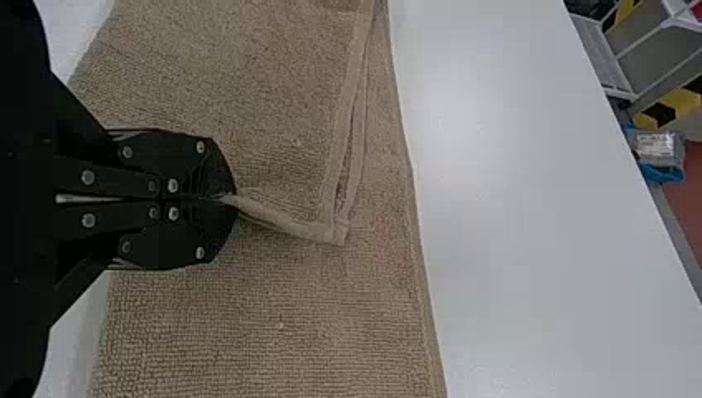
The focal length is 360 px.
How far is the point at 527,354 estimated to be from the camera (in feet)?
0.754

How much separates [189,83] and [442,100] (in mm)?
196

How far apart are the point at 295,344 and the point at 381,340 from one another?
0.159 ft

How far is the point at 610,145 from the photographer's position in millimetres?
348

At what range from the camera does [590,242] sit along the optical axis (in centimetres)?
28.8

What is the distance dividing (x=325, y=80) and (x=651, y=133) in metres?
2.023

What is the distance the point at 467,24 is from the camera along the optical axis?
0.363 meters

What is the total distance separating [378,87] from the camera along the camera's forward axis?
0.928 feet

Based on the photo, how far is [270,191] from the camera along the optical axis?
0.219 m

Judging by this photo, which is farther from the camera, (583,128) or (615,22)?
(615,22)

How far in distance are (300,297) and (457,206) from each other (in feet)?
0.431

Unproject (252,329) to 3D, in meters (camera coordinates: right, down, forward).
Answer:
(-0.054, 0.068, 0.186)

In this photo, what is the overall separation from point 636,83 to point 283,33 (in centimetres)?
225.2

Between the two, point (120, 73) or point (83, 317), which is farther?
point (120, 73)

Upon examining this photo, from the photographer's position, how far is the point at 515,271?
0.254m

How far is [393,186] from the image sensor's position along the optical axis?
249mm

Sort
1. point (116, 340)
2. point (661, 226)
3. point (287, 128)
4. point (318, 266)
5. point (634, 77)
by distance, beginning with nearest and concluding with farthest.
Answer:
point (116, 340) → point (318, 266) → point (287, 128) → point (661, 226) → point (634, 77)

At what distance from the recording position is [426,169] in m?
0.267

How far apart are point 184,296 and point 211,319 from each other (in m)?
0.018

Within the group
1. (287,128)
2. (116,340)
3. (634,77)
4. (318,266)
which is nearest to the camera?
(116,340)

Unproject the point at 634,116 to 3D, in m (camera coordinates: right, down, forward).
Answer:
(1.468, -0.424, 1.877)

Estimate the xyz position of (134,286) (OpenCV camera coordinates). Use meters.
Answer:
(-0.110, 0.044, 0.178)

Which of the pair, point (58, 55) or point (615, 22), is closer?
point (58, 55)
